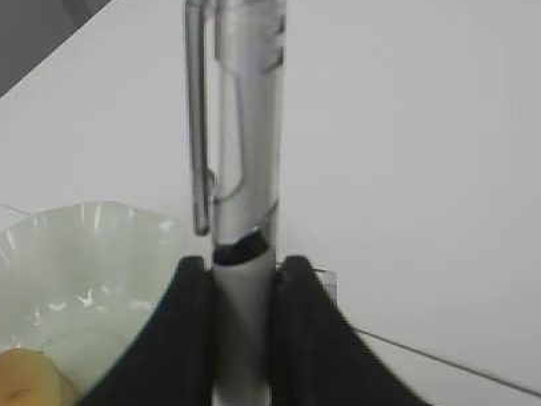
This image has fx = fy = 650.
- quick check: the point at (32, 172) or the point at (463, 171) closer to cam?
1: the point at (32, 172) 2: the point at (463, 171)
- 2
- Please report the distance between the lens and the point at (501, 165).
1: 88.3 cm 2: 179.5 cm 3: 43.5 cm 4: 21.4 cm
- 3
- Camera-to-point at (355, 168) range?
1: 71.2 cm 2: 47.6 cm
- 2
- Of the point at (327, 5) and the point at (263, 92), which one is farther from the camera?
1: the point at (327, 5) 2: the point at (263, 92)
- 1
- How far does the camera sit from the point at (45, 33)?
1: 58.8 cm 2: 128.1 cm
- 2
